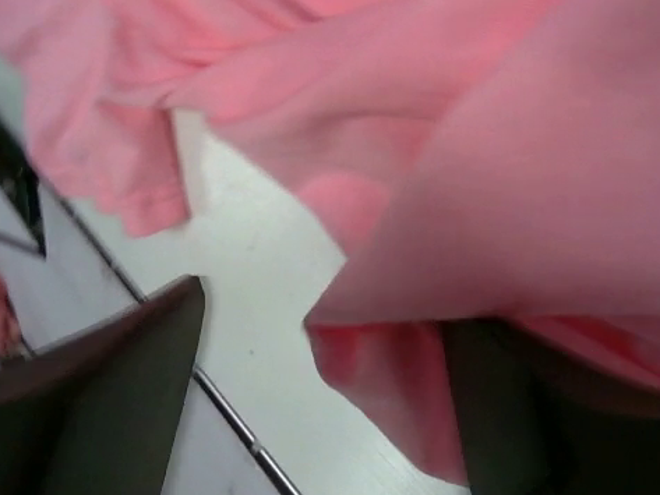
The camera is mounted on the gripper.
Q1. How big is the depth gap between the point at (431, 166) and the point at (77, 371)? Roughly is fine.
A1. 0.04 m

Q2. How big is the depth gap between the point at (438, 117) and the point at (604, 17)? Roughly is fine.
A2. 0.03 m

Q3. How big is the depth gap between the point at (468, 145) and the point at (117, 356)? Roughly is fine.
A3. 0.03 m

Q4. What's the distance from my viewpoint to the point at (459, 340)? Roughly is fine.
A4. 0.12 m

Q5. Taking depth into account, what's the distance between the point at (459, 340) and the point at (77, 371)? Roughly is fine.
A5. 0.08 m

